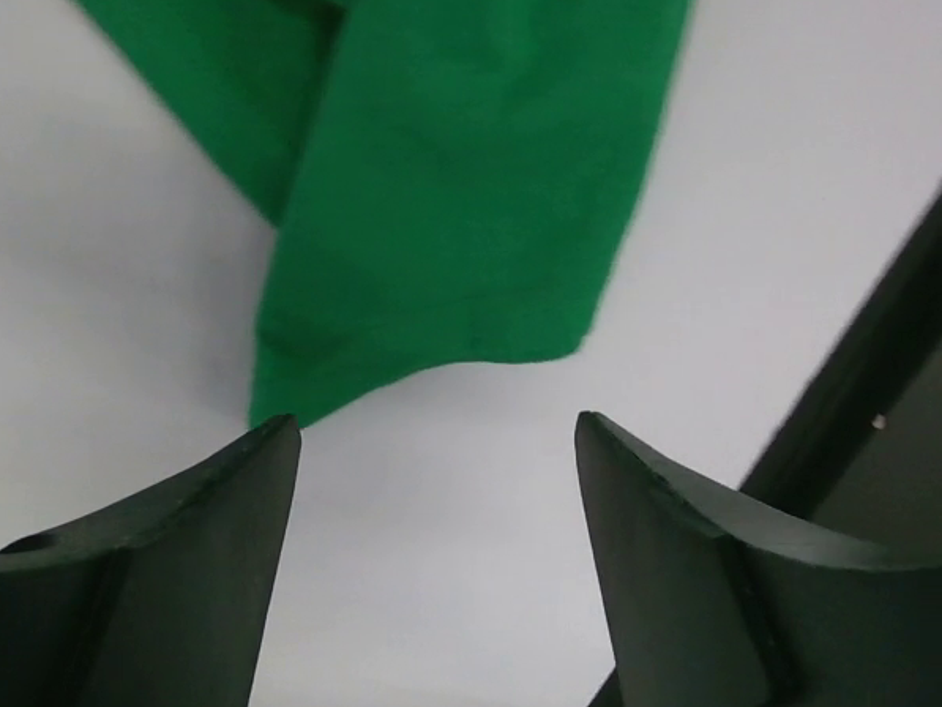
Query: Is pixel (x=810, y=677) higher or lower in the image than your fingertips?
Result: lower
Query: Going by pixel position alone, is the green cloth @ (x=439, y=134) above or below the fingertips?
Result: above
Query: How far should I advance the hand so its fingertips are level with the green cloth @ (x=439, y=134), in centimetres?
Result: 6.7
